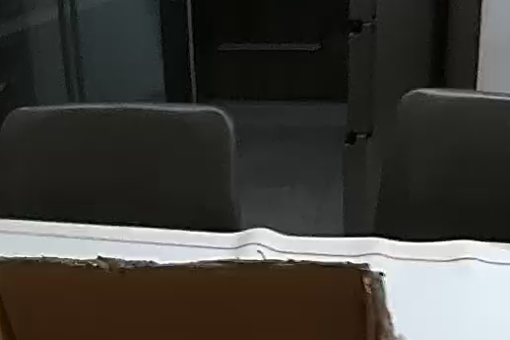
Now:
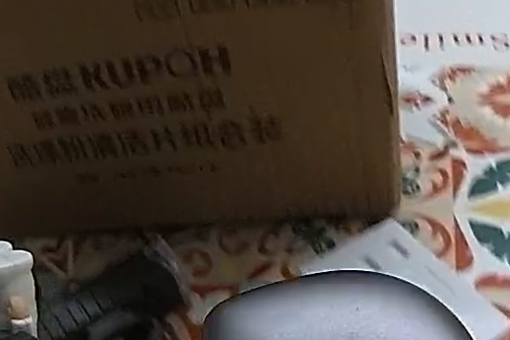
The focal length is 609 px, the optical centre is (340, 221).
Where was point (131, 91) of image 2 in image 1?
out of view
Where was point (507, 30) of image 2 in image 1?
out of view
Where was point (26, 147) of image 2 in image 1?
out of view
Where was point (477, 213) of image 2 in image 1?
out of view
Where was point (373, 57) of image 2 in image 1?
out of view
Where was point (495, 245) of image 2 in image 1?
out of view
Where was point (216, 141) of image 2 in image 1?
out of view
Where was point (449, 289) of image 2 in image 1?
out of view
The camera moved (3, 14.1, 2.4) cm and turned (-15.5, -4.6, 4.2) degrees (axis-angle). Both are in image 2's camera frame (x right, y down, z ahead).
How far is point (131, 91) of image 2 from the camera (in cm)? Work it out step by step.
Match in image 1: out of view, so can't triangulate
Estimated depth ≈ 23.1 cm
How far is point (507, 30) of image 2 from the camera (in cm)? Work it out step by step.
Match in image 1: out of view, so can't triangulate
Estimated depth ≈ 42.0 cm
